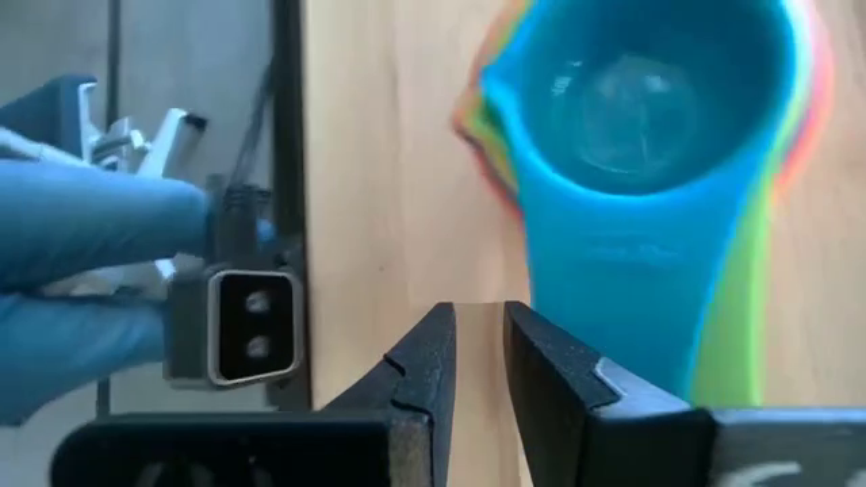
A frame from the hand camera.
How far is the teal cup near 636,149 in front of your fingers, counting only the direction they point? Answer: Looks like 1.9 centimetres.
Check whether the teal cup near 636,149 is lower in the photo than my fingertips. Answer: No.
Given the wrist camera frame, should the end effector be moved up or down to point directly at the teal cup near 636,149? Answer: The answer is up.
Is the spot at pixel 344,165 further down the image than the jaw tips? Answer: No.
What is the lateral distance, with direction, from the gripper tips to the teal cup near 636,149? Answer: Maybe 4.0 centimetres right.
